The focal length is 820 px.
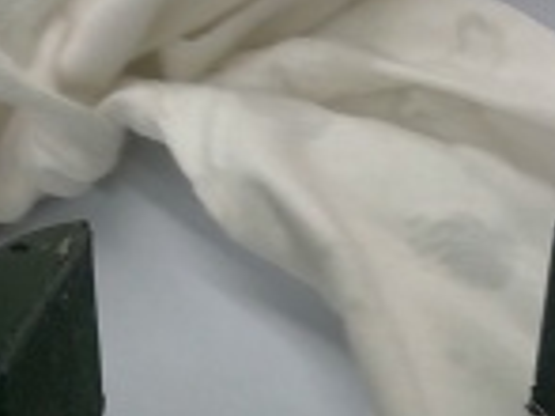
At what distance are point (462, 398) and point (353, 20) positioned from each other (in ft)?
0.294

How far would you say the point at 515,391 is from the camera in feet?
0.397

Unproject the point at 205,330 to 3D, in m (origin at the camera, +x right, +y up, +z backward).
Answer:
(-0.014, -0.025, -0.163)

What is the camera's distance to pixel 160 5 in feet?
0.537

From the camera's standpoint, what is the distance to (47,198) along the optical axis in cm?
19.2

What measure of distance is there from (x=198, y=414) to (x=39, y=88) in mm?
69

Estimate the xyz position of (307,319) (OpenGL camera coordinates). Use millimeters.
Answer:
(6, -22, -157)

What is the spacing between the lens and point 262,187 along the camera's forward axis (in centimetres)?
14.1

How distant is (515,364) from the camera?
0.407ft

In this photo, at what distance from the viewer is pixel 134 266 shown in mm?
177

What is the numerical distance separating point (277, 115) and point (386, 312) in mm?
47

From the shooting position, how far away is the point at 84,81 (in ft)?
0.546

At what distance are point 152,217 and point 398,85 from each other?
0.060 metres

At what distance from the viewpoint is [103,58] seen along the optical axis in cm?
16.5

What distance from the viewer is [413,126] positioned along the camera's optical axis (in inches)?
6.47

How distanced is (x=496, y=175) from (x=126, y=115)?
7.3cm

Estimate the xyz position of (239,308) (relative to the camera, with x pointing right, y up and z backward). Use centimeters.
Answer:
(-0.8, -2.0, -16.3)
